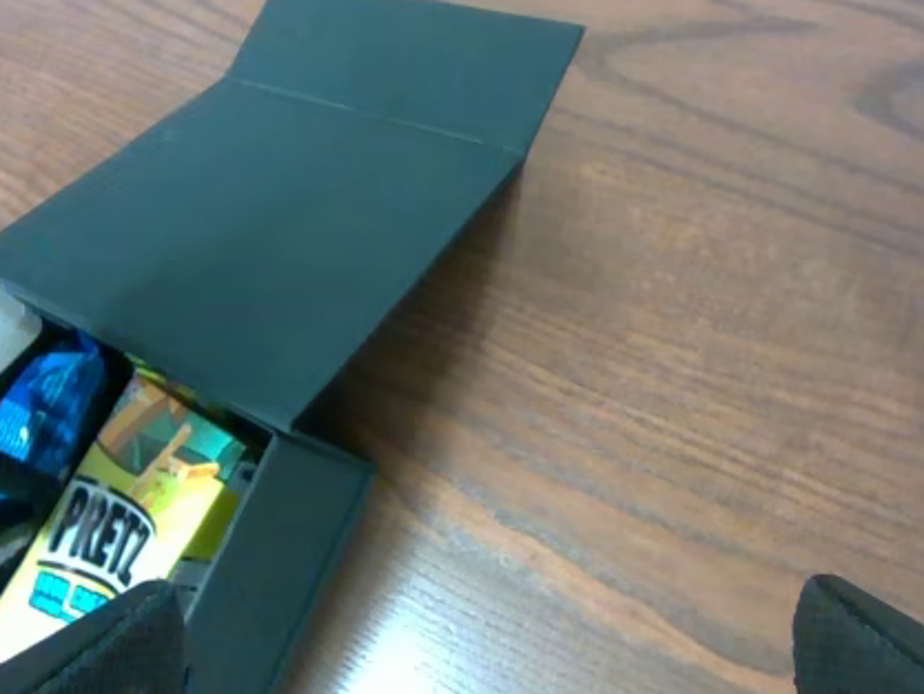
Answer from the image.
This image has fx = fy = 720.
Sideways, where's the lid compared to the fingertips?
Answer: Probably 11.1 cm to the left.
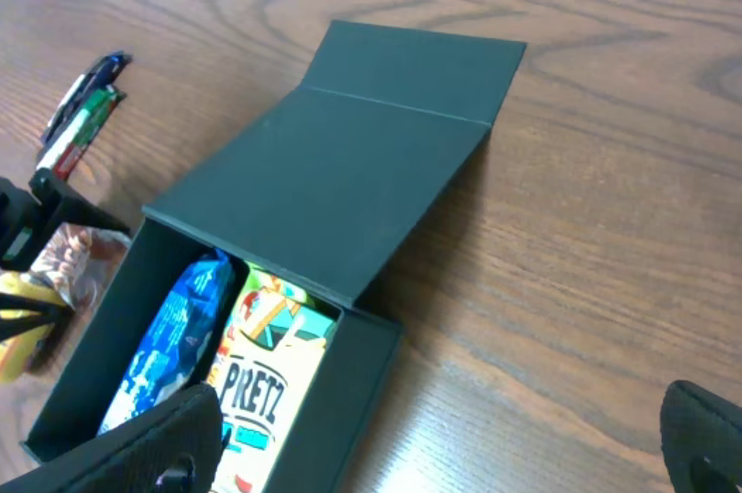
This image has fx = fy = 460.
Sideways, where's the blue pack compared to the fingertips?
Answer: Probably 19.7 cm to the left.
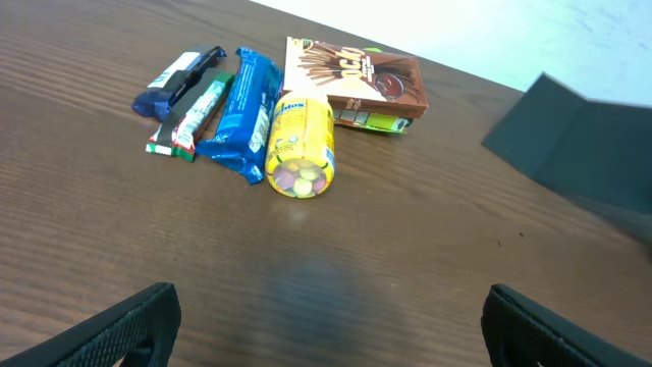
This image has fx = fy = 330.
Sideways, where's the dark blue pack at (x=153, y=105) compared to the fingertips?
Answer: Probably 15.5 cm to the left.
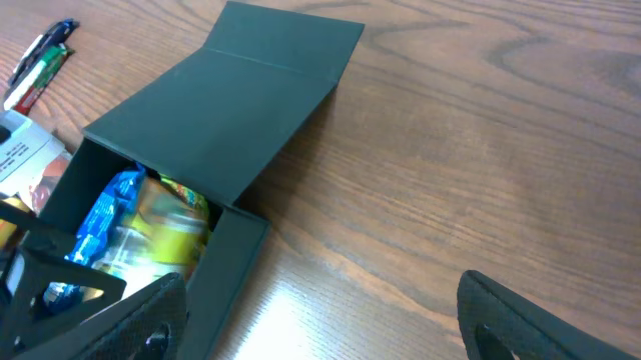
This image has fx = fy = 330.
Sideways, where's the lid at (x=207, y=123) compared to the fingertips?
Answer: Probably 11.1 cm to the left.
